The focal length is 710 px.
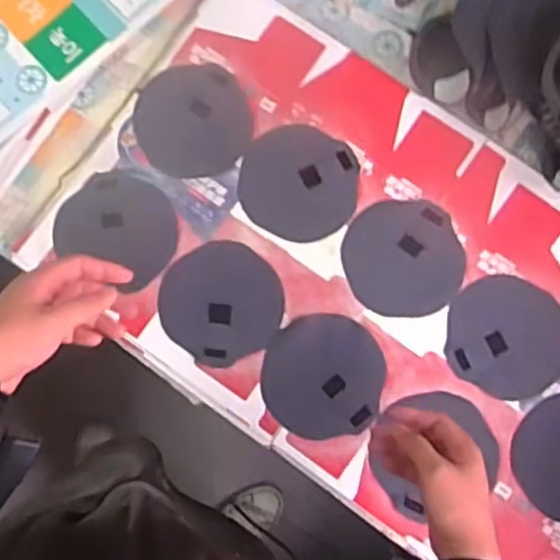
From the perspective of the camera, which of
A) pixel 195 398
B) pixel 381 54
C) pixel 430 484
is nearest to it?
pixel 430 484

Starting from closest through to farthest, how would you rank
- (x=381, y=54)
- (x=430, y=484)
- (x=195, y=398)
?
(x=430, y=484), (x=195, y=398), (x=381, y=54)

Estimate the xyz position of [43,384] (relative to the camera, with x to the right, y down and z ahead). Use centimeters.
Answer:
(-53.5, 23.7, 156.5)

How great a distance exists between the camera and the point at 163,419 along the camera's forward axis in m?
1.636

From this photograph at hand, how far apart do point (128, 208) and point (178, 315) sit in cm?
15.1

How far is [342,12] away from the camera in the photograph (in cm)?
97.3

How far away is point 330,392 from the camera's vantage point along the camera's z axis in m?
0.871

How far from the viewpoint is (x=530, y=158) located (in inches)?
38.48

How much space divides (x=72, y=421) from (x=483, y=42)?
3.868 feet

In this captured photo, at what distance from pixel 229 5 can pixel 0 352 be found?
24.10 inches

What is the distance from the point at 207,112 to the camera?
0.922 m

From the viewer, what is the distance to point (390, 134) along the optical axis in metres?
0.935

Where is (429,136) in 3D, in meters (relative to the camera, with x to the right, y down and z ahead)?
(0.190, -0.183, 0.940)

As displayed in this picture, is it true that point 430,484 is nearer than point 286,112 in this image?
Yes

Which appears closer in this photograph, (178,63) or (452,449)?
(452,449)

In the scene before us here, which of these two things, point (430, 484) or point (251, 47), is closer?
point (430, 484)

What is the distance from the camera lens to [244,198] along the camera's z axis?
90.9cm

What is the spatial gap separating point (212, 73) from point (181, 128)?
0.277 feet

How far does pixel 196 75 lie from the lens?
931 mm

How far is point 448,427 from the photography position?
706mm

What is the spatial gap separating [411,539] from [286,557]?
0.497 feet

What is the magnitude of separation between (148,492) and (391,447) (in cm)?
25.2

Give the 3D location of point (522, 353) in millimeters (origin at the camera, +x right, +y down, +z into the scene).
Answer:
(298, 92, 907)
